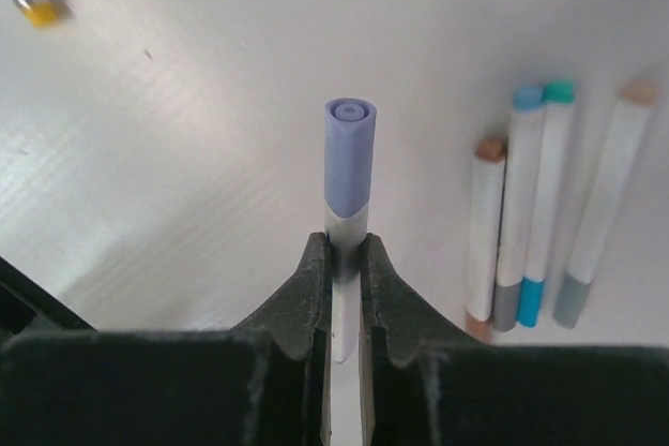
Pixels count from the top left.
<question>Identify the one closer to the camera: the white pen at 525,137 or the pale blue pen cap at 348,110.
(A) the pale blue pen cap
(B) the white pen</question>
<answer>A</answer>
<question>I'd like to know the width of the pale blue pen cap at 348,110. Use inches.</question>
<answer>0.4 inches</answer>
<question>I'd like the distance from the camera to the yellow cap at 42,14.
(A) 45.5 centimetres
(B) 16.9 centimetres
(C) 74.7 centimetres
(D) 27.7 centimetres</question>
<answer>B</answer>
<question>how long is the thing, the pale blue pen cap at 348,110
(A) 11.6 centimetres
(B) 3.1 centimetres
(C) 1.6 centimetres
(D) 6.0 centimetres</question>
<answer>B</answer>
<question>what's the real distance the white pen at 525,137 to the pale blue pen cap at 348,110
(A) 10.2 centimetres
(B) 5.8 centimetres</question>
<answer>A</answer>
